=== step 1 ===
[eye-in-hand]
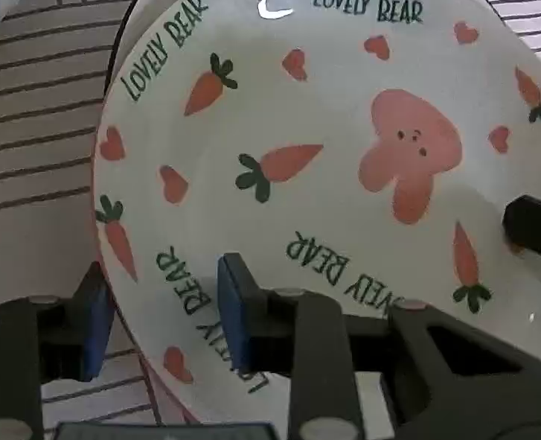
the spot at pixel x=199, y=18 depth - 182 millimetres
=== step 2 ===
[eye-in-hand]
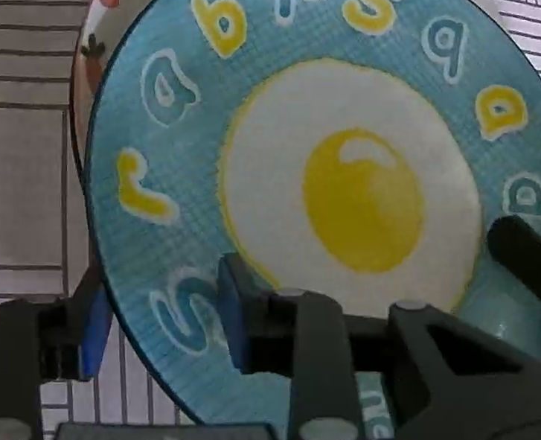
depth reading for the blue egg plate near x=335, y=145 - 206 millimetres
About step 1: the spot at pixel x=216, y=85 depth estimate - 187 millimetres
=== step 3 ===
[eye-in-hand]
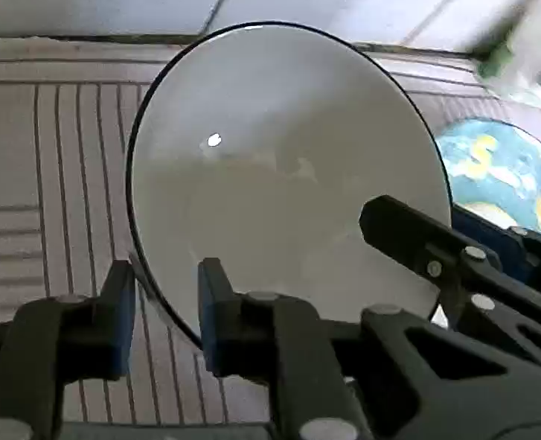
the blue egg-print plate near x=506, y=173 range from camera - 325 millimetres
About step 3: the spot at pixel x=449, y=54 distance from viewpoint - 399 millimetres
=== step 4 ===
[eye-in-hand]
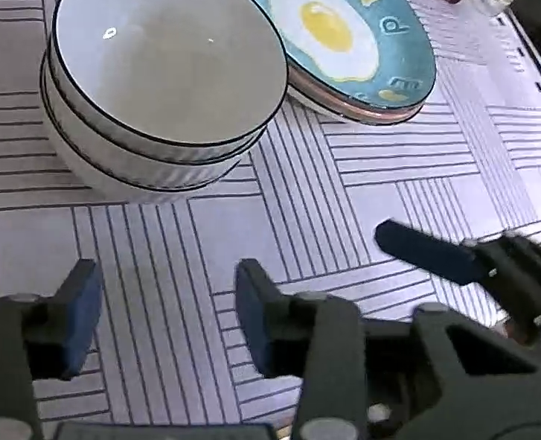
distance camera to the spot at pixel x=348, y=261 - 388 millimetres
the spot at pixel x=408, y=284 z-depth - 409 millimetres
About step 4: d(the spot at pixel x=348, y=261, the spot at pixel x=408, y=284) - 57 millimetres
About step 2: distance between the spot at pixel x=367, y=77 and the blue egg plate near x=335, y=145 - 33 millimetres
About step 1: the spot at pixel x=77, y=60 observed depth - 205 millimetres
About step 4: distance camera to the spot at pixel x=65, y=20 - 236 millimetres
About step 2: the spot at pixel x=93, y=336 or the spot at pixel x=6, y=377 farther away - The spot at pixel x=93, y=336
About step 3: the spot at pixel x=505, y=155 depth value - 320 millimetres
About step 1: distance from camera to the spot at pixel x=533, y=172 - 214 millimetres
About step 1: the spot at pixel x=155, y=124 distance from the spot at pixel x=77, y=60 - 63 millimetres
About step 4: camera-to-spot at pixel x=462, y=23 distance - 660 millimetres
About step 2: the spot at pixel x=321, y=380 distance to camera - 78 millimetres
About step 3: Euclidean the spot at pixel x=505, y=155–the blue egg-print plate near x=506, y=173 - 12 millimetres
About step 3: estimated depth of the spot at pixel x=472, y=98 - 388 millimetres
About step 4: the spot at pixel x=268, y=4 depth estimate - 430 millimetres
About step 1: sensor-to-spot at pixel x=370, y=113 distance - 211 millimetres
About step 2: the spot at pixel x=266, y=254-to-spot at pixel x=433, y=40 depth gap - 29 millimetres
